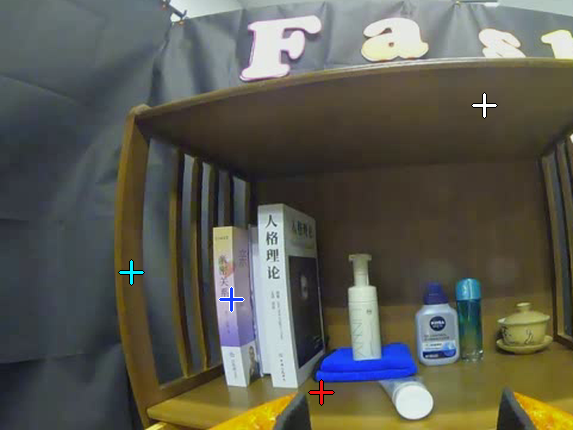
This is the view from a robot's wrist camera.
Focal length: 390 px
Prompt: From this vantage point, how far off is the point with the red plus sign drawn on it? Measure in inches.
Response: 16 inches, roughly.

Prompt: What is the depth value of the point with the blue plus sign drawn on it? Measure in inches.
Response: Close to 19 inches.

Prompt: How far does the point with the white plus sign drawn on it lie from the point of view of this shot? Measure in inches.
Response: Close to 15 inches.

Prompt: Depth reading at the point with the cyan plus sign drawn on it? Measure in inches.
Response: 15 inches or so.

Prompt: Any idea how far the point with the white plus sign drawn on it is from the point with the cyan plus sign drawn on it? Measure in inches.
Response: Roughly 17 inches in a straight line.

